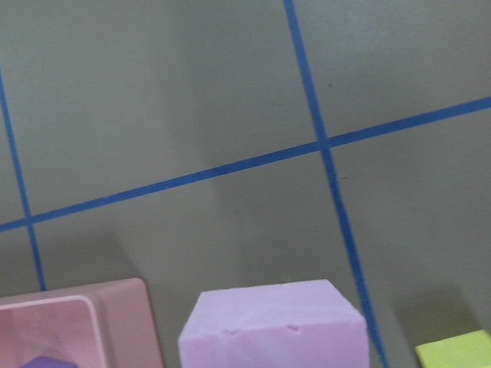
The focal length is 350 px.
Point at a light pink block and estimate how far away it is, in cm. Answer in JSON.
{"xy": [295, 325], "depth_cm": 10.9}
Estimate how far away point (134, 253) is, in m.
0.423
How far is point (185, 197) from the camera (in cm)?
40.4
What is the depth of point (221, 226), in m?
0.393
